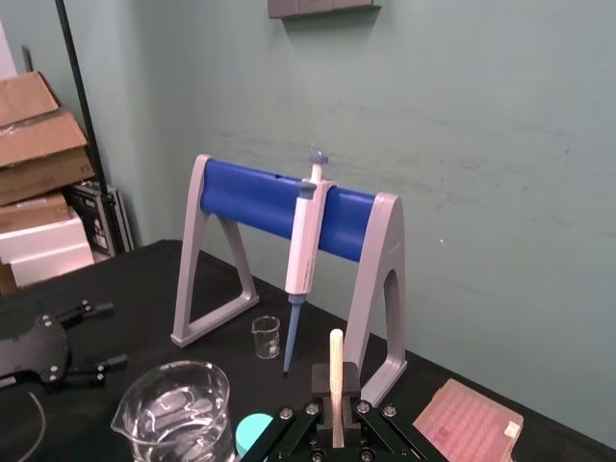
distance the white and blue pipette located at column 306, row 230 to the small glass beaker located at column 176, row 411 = 209mm
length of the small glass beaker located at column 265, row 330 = 60mm
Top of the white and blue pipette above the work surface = 279mm
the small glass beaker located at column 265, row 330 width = 34mm
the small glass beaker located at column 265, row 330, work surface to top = 48mm
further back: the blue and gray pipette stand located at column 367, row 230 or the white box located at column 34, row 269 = the white box
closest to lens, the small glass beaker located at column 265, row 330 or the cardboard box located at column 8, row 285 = the small glass beaker
